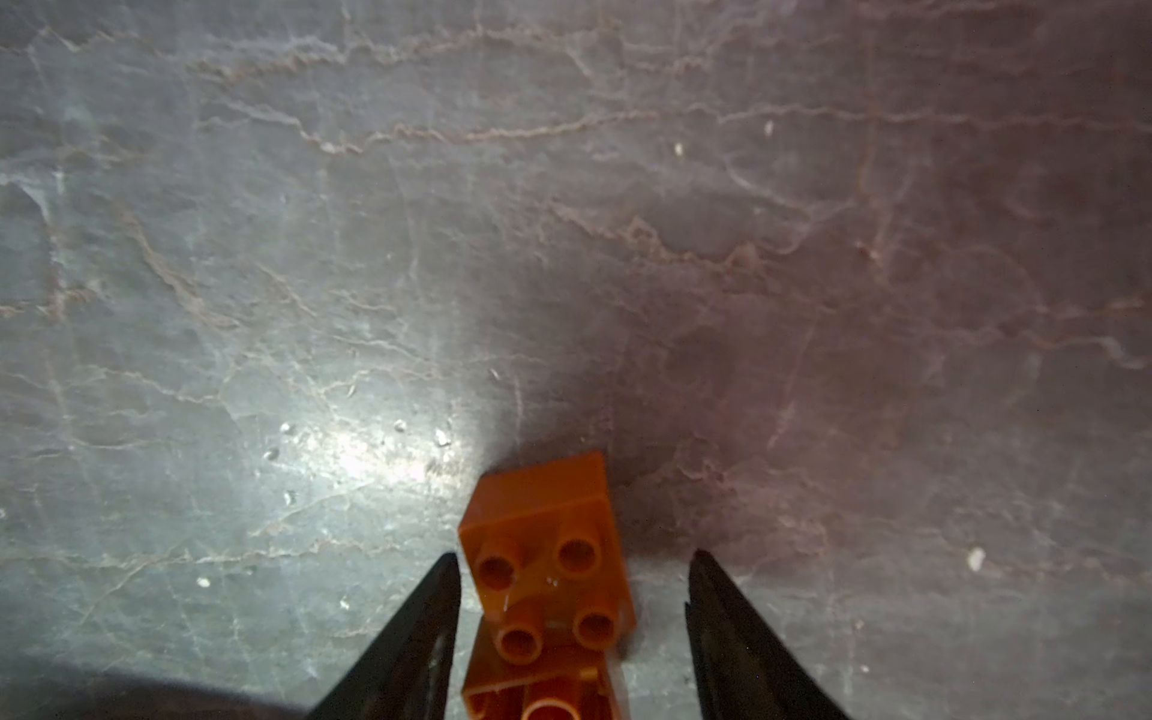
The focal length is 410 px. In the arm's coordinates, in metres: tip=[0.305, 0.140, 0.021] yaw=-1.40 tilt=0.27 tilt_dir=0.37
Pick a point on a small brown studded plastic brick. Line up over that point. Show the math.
Small brown studded plastic brick: at (541, 535)
Spot straight below the gripper: (563, 579)
Error right in the image ≈ -0.003 m
Error up in the image ≈ 0.017 m
Image right, in the arm's axes = (cos(yaw), sin(yaw)) = (cos(-1.40), sin(-1.40)) = (0.170, -0.985)
Image up, in the arm's axes = (-sin(yaw), cos(yaw)) = (0.985, 0.170)
Move = error right × image right + error up × image up = -0.003 × (0.170, -0.985) + 0.017 × (0.985, 0.170) = (0.016, 0.006) m
Goal = tip + move = (0.305, 0.140) + (0.016, 0.006) = (0.321, 0.146) m
Distance to move = √(0.016² + 0.006²) = 0.017 m
Already lined up (within 0.02 m)? 0.017 < 0.02, so yes
